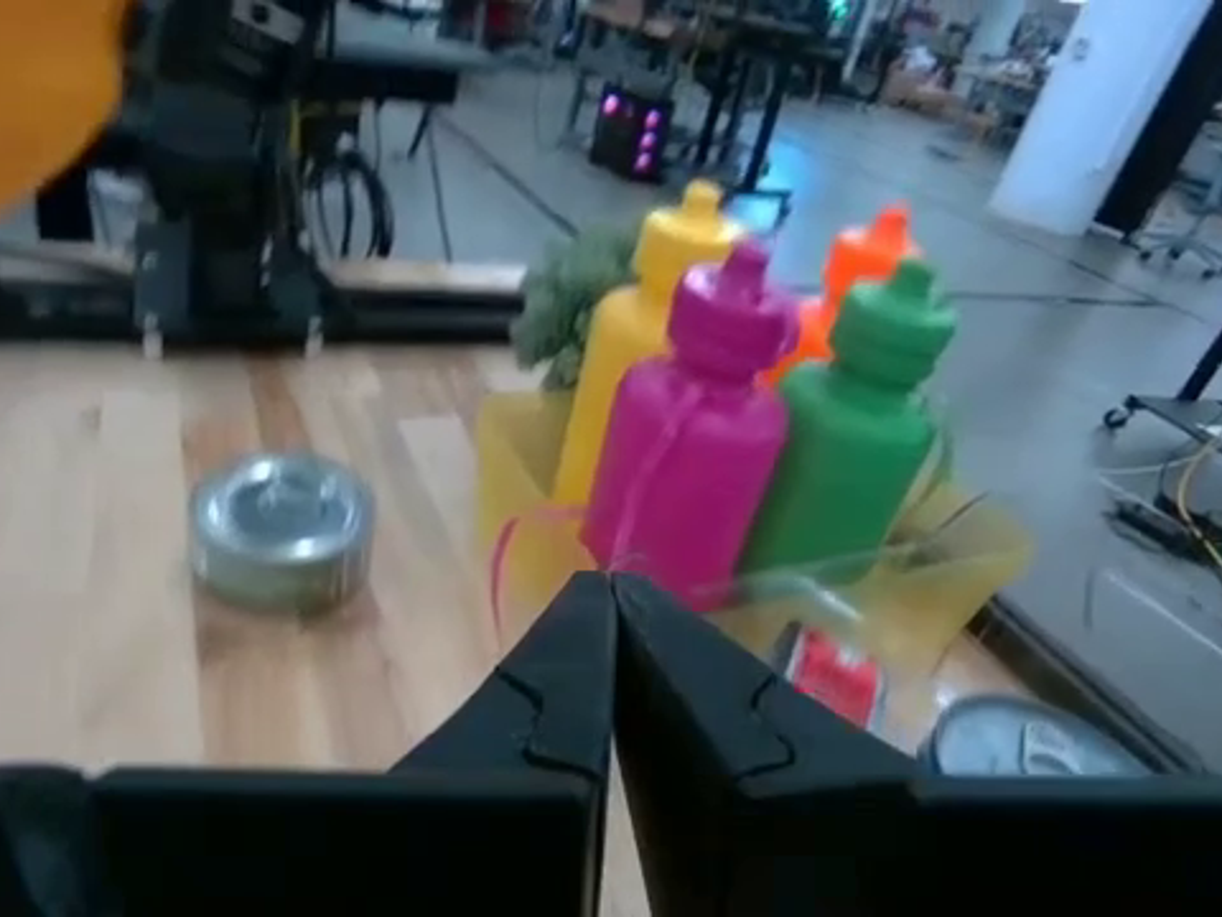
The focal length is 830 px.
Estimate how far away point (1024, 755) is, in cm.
28.3
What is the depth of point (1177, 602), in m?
2.169
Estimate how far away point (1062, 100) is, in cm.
512.7
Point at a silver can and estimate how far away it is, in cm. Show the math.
Position in the image: (281, 531)
Opposite edges: (189, 525), (369, 536)
Size in the image = sqrt((369 - 189)**2 + (536 - 525)**2) = 180 px
Real size ~ 8.0 cm
Depth = focal length * real size / size in the image = 830 * 8.0 / 180 = 36.9 cm
